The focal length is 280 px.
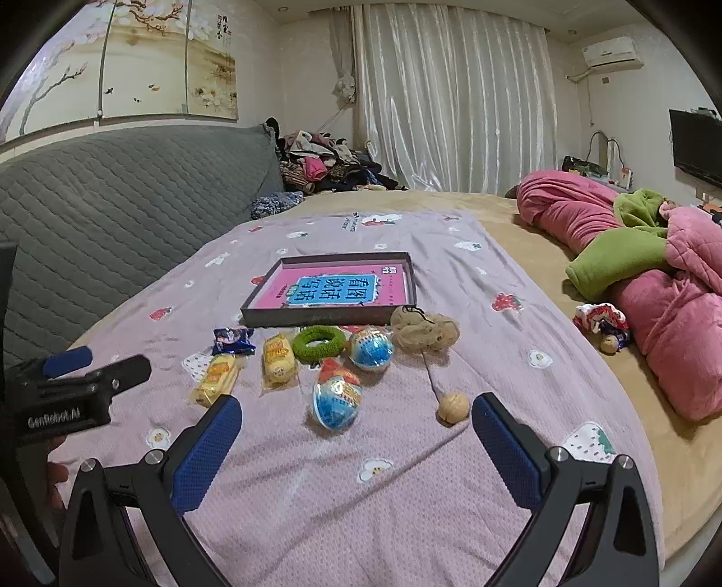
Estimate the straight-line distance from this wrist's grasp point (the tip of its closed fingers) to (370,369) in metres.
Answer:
0.188

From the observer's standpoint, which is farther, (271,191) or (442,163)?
(442,163)

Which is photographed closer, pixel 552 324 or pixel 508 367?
pixel 508 367

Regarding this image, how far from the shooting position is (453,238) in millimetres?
747

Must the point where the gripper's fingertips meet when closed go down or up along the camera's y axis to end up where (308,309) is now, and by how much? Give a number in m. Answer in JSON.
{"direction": "up", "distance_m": 0.047}

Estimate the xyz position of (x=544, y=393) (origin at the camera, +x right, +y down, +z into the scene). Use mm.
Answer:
(218, 91, 264)

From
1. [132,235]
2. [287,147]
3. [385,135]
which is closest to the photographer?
[132,235]

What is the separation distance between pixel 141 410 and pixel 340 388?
29.1 centimetres

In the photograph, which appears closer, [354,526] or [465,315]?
[354,526]

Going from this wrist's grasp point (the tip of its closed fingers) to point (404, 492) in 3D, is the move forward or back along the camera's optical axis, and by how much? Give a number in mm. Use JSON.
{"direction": "forward", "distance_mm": 76}

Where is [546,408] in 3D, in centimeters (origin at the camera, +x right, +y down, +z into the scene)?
(20.9, 10.4, 24.4)

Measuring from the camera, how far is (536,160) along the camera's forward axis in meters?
2.221

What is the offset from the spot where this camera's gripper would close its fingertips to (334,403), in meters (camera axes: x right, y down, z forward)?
(-0.024, 0.046, 0.122)

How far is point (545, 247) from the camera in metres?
0.701

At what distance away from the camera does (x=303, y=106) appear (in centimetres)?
223.0

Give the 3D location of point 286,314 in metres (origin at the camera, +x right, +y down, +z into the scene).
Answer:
(-0.121, -0.002, 0.455)

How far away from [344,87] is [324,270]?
8.502 ft

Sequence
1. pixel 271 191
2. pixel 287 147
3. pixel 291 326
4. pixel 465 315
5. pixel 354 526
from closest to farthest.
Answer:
1. pixel 354 526
2. pixel 465 315
3. pixel 291 326
4. pixel 271 191
5. pixel 287 147

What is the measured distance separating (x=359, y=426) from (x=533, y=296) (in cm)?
42.5

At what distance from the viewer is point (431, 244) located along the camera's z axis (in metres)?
0.698

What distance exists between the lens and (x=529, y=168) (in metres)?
2.290

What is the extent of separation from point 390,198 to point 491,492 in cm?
144.7

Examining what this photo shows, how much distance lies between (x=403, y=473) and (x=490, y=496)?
0.085 meters

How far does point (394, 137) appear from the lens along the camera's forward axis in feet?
7.345

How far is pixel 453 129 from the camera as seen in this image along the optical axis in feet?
7.076

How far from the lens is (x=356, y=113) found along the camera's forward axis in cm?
225.0

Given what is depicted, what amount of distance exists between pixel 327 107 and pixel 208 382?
115.59 inches
